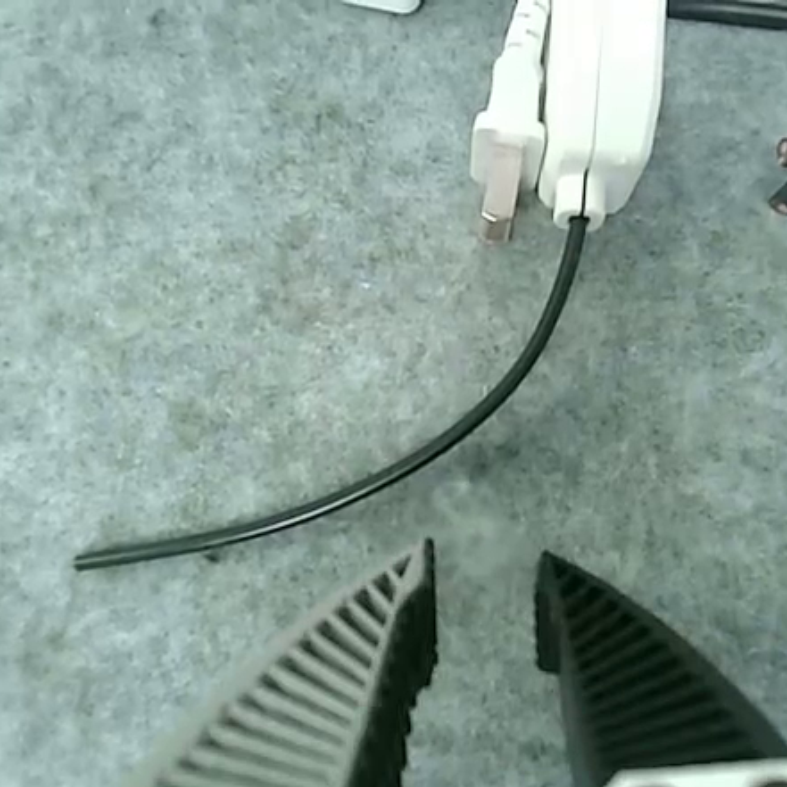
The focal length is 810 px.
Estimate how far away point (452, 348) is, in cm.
14.4
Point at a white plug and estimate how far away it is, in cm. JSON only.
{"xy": [507, 150], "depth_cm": 14.0}
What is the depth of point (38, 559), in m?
0.136
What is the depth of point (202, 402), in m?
0.141
